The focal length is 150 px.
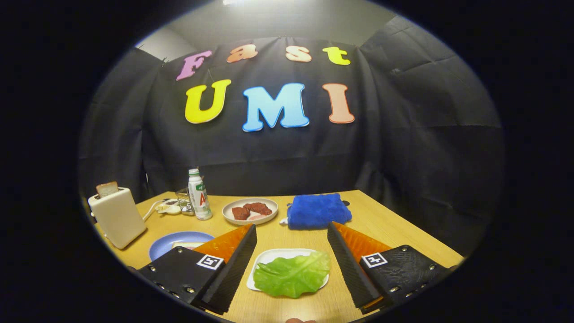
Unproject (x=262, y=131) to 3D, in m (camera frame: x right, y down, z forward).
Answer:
(-0.163, -0.226, 0.787)

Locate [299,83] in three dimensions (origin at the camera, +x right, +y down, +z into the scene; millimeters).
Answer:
(49, -590, 770)

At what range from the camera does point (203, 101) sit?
75.6 centimetres

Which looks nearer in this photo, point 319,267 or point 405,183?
point 319,267

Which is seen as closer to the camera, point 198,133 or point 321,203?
point 321,203

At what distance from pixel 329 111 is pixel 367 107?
27.4 centimetres

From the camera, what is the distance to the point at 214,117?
0.769m

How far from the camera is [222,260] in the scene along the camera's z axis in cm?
6.6

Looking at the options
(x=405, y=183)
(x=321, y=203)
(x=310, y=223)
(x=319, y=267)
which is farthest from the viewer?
(x=405, y=183)

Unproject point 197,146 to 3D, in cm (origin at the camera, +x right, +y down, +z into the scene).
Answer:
(-57.7, -14.2, 76.4)

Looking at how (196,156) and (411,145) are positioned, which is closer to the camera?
(411,145)

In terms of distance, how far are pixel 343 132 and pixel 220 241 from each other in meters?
0.847

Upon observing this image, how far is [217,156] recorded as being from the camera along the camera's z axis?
2.559 ft

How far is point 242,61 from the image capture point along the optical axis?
742 millimetres

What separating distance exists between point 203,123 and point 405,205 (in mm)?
1294

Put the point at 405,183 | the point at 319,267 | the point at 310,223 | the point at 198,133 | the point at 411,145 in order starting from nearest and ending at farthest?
1. the point at 319,267
2. the point at 310,223
3. the point at 411,145
4. the point at 405,183
5. the point at 198,133

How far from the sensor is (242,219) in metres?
0.451

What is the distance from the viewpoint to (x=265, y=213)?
1.632 ft

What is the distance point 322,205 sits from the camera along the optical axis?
0.429 metres

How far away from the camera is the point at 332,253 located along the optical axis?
277 millimetres

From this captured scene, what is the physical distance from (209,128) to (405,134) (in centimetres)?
112.1

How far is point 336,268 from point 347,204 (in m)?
0.345

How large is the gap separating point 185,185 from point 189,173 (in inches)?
19.73
